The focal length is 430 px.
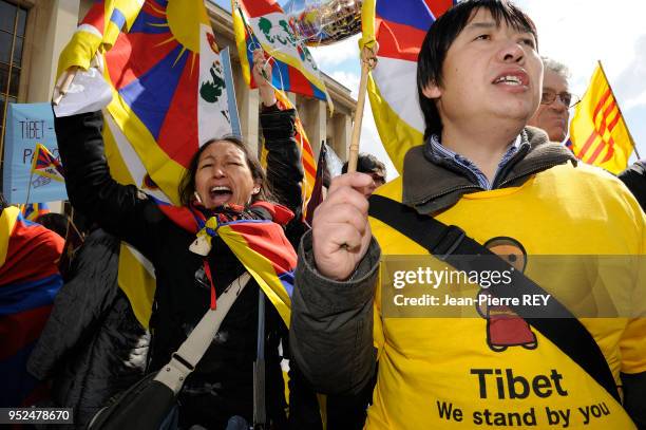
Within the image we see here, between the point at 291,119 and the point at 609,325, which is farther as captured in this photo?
the point at 291,119

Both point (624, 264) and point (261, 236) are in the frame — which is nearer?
point (624, 264)

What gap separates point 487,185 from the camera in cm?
112

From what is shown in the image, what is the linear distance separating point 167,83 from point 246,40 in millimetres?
684

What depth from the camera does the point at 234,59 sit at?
1577cm

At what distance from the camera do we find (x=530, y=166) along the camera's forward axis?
103 centimetres

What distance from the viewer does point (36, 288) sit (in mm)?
2332

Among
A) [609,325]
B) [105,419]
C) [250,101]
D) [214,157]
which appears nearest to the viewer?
[609,325]

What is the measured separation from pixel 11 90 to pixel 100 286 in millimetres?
11028

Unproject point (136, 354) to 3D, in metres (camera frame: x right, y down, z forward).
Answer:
(-0.85, 0.64, 1.95)

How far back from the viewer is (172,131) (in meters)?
2.44

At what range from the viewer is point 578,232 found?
3.09 ft

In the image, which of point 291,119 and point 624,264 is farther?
point 291,119

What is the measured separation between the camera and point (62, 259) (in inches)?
95.7

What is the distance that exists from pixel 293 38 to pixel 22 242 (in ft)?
6.71

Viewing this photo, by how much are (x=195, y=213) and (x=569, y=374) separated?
1.50 meters

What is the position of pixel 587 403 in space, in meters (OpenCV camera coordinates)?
(0.52, 0.37, 0.84)

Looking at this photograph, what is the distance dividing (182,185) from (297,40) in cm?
130

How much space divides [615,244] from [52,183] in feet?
19.3

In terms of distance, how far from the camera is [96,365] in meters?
1.88

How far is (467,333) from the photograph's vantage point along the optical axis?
0.91m

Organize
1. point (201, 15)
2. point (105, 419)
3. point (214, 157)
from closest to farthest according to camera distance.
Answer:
point (105, 419) → point (214, 157) → point (201, 15)

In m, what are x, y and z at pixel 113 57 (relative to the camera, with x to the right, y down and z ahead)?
(-1.16, -0.87, 2.37)
